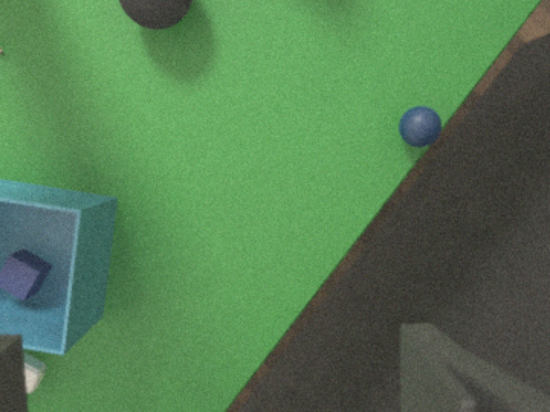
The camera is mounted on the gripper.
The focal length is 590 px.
Question: Estimate the distance between the camera and the block at (x=23, y=273). Measure in cm.
Answer: 45.6

Question: How far off is the point at (x=329, y=35) from whoever took this picture in cm?
Answer: 46.4

Question: Along the viewing direction, how far away is the point at (x=280, y=357) in cm?
Answer: 115.9

Question: Does the point at (x=445, y=328) lie beyond 90 centimeters of the camera?
Answer: no

